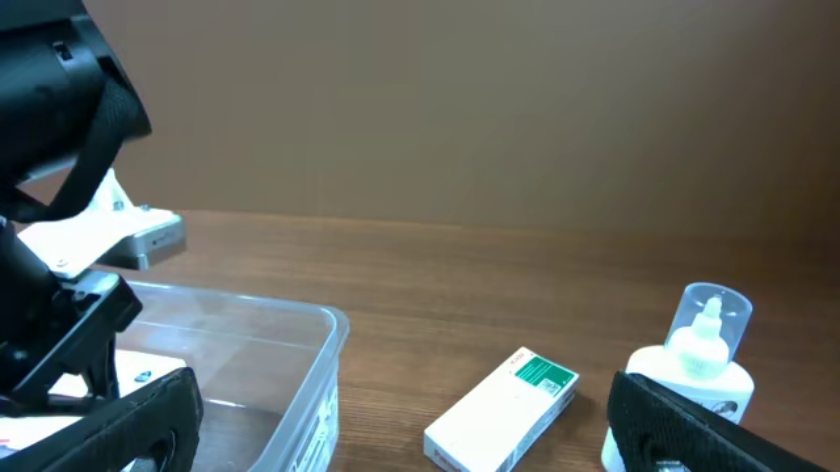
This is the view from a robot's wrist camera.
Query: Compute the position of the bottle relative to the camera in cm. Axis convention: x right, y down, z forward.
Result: [14.4, 6.9, 22.2]
